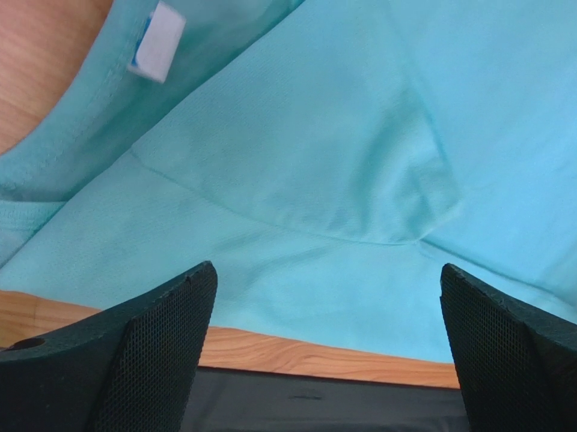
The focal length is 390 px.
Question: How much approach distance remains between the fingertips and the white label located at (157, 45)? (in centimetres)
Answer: Approx. 7.5 centimetres.

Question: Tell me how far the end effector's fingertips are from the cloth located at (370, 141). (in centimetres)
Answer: 10.9 centimetres.

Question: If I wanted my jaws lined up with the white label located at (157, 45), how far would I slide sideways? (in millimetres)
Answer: Roughly 71 millimetres to the left for the white label located at (157, 45).

